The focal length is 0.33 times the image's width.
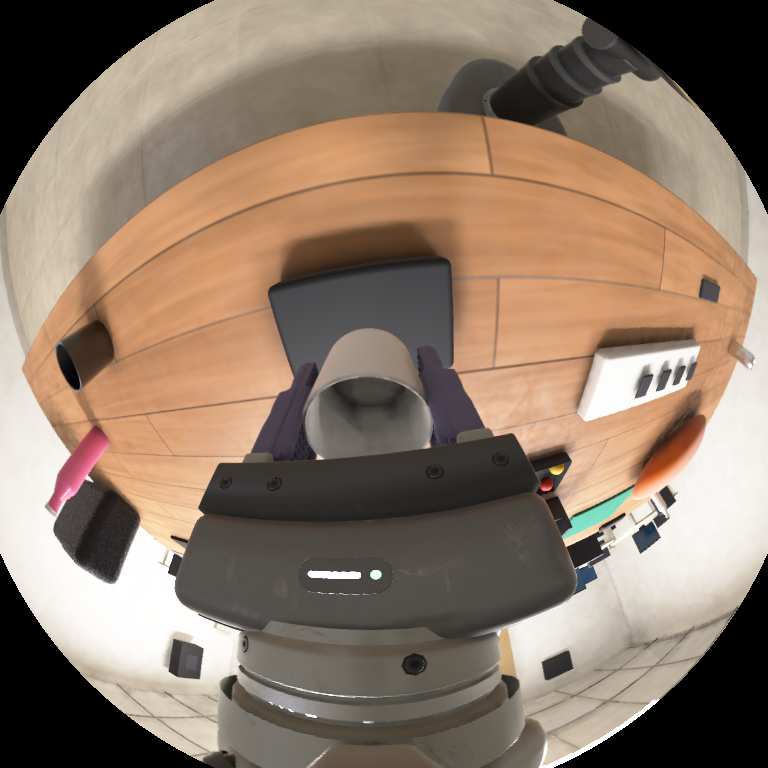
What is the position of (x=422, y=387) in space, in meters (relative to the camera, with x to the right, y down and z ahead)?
(0.017, 0.002, 0.113)

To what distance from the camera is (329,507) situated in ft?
0.178

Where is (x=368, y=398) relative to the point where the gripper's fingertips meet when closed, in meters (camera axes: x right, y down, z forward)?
(-0.001, 0.015, 0.010)

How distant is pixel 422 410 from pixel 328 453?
5.3cm

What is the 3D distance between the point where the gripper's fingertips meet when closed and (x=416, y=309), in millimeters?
109

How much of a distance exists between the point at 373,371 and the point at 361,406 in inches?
2.91

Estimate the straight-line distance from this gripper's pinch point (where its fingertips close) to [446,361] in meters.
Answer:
0.135

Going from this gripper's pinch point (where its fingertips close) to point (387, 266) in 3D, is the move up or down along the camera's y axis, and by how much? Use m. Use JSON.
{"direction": "up", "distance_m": 0.099}

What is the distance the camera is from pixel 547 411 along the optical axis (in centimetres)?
36.5

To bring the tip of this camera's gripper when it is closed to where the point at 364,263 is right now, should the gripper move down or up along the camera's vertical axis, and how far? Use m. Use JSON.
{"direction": "up", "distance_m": 0.115}

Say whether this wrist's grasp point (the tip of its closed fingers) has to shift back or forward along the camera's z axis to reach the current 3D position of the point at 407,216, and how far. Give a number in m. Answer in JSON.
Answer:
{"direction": "forward", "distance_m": 0.062}

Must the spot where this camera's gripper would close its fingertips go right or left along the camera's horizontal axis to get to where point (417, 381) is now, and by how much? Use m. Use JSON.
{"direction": "right", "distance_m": 0.024}

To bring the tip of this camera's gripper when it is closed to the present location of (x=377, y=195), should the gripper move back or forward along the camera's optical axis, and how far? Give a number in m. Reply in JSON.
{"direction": "forward", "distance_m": 0.049}

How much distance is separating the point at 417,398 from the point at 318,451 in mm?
59

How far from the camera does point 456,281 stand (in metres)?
0.254

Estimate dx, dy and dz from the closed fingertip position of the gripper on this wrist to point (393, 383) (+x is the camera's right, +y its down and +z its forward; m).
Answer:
(0.015, 0.006, 0.005)

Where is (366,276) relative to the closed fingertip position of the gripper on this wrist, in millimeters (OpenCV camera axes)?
(-7, -90, 59)

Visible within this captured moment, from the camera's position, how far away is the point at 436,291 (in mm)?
222

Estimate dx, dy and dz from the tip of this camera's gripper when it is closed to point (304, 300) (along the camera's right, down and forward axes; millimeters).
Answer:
(-66, -73, 69)

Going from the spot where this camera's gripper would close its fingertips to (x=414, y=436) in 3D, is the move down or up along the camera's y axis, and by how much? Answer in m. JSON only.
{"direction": "down", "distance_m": 0.033}
